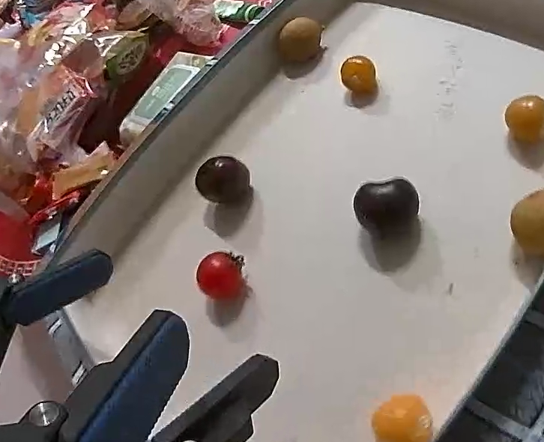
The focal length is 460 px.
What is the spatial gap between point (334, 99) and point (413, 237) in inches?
3.83

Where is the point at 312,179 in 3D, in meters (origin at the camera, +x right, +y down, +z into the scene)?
(0.020, -0.021, 0.230)

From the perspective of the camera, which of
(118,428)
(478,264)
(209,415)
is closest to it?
(118,428)

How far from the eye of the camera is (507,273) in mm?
169

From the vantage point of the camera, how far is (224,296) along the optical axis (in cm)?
21.1

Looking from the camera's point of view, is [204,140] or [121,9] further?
[121,9]

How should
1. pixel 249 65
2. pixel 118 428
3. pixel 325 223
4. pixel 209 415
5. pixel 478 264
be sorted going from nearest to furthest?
pixel 118 428 → pixel 209 415 → pixel 478 264 → pixel 325 223 → pixel 249 65

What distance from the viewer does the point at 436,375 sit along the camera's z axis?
0.164 m

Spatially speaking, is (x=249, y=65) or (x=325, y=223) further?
(x=249, y=65)

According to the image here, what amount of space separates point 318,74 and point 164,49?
49.2cm

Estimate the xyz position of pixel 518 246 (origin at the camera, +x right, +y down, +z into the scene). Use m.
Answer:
(0.101, 0.012, 0.171)

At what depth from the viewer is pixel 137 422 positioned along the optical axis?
0.296 feet

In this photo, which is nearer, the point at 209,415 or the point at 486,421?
the point at 209,415

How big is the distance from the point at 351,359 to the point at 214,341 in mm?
67

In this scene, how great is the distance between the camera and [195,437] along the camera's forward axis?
0.402 ft

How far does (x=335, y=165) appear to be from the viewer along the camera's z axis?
228 millimetres

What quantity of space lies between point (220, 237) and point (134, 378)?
150 mm

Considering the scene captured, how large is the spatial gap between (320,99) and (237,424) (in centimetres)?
18.3

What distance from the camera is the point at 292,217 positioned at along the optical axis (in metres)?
0.225

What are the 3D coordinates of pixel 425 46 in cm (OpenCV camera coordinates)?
(8.5, -10.0, 24.0)

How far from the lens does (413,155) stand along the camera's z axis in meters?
0.211

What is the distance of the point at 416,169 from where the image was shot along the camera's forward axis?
0.680ft

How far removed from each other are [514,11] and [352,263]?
0.164m
